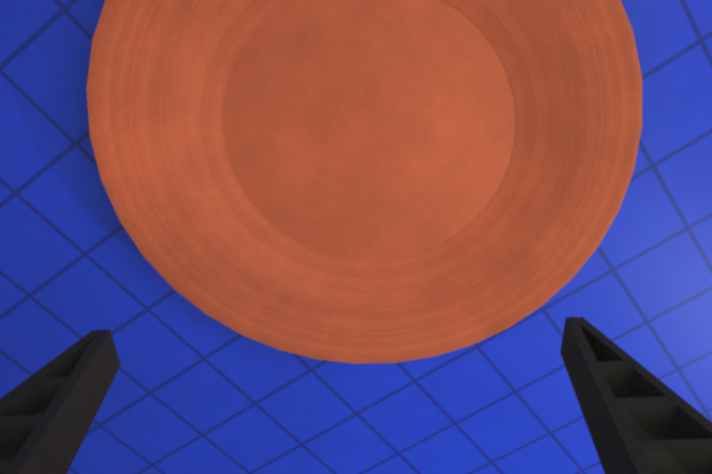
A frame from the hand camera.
what sideways move puts the gripper in line with the plate @ (365, 141), in inches?
Answer: Right 0.1 inches.
How far should you strafe to line up with the point at (149, 419), in inches?
Answer: Left 5.1 inches.
If we only count the gripper's forward direction, how far is the point at (349, 94) from the fingertips, in inches?
Answer: 6.1 inches.
how far sideways is the point at (505, 18) from the tool tip
In inches, please.
Answer: Right 2.4 inches.
Approach-axis distance from fingertips to the plate @ (365, 141), please. In inches, please.
Answer: 6.1 inches.
How far ahead along the tool axis is the point at (505, 18) from the TCP, in inches?
Answer: 6.0 inches.
